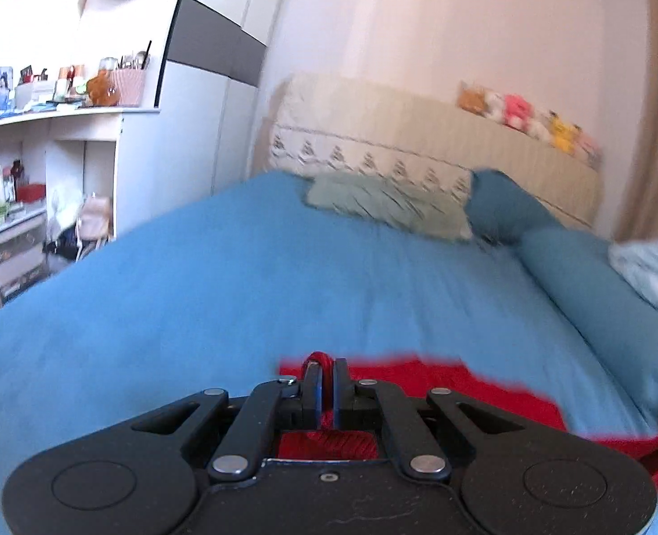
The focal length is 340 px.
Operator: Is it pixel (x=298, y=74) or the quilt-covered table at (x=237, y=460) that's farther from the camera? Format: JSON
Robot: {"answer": null}
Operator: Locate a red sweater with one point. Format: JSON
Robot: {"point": [489, 386]}
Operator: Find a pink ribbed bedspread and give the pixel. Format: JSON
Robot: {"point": null}
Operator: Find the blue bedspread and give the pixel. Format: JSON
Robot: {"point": [242, 294]}
